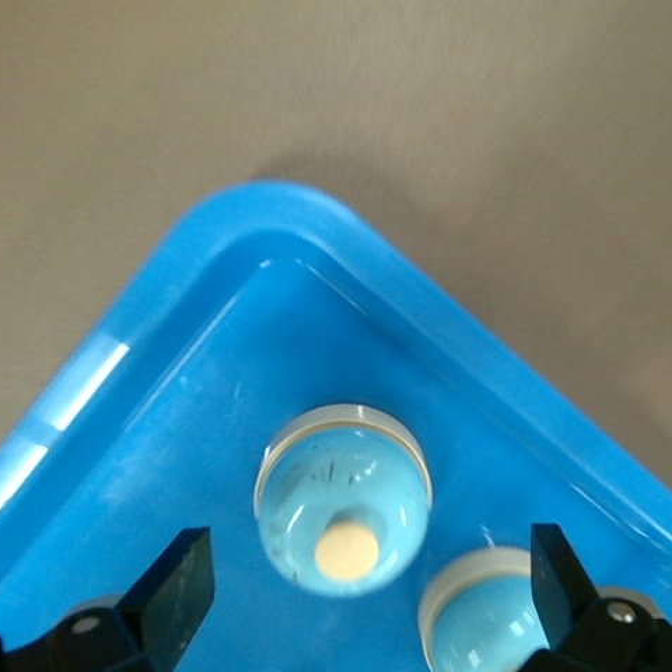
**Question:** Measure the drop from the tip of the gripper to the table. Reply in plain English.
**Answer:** The drop is 46mm.

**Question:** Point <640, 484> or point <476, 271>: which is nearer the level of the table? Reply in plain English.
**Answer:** It's point <476, 271>.

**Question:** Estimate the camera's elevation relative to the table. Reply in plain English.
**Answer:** The camera is at 191mm.

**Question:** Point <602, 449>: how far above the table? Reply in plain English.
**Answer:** Its height is 33mm.

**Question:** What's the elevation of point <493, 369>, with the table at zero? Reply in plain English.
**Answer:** It's 33mm up.

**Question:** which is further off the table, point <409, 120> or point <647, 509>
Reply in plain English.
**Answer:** Point <647, 509> is higher.

